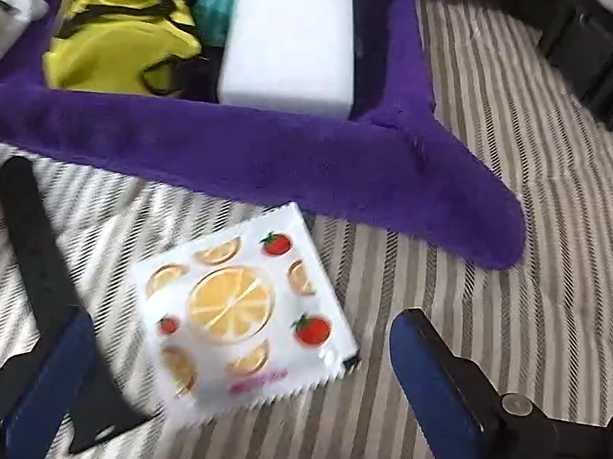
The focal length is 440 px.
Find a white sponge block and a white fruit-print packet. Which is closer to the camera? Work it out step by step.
White sponge block: pixel (290, 26), depth ≈ 16.8 cm
White fruit-print packet: pixel (238, 310), depth ≈ 14.4 cm
Depths: 14.4 < 16.8
Closer to the camera: white fruit-print packet
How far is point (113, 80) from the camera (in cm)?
16.8
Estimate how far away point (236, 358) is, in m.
0.135
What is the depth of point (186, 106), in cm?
15.1
